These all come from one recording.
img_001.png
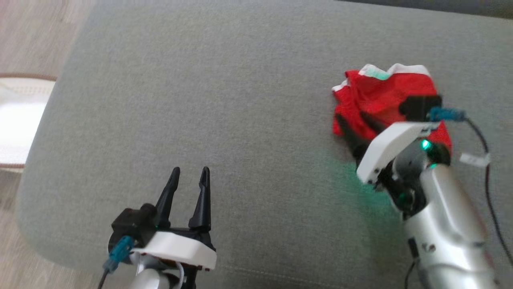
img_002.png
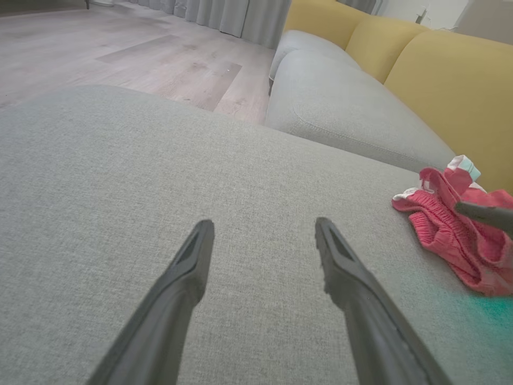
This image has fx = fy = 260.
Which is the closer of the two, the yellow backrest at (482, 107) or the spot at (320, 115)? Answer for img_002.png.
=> The spot at (320, 115)
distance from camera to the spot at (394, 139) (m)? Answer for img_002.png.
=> ~0.682 meters
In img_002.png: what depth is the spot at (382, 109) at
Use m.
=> ~0.818 meters
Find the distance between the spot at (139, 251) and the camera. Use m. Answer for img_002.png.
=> ~0.194 meters
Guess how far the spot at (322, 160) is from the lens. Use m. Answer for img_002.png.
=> ~0.388 meters
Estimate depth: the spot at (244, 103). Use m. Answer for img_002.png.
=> ~1.592 meters
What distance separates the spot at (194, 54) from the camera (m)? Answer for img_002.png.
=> ~2.158 meters
